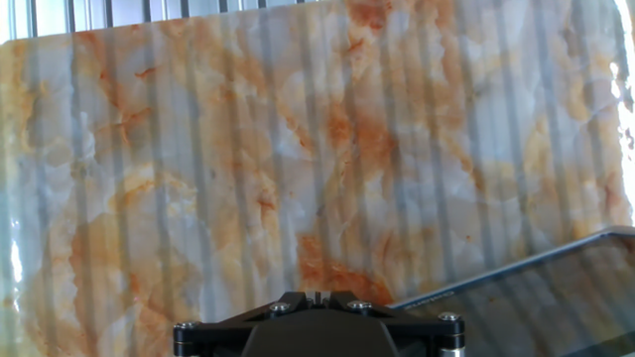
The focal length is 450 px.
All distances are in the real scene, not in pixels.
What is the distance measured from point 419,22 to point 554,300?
0.30 meters

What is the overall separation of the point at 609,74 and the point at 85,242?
0.55m

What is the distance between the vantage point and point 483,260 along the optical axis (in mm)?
440

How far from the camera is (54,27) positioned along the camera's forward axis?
460 mm

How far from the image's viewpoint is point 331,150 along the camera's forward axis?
44.9cm

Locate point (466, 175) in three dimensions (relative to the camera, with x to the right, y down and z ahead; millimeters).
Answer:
(144, -10, 445)

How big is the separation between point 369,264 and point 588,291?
21.1cm

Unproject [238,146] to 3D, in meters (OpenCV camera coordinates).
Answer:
(-0.083, -0.039, 0.450)

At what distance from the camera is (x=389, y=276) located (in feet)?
1.45

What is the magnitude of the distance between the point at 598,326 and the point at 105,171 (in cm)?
50.5

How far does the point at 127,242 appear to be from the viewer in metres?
0.45

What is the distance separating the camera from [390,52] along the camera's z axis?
17.83 inches

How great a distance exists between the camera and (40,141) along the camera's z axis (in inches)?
17.82

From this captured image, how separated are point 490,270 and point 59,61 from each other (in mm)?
480

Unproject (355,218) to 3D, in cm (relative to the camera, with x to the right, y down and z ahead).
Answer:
(3.4, 3.4, 44.5)

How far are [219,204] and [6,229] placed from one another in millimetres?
215

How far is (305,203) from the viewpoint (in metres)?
0.45

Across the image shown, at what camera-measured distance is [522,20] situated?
0.45 meters
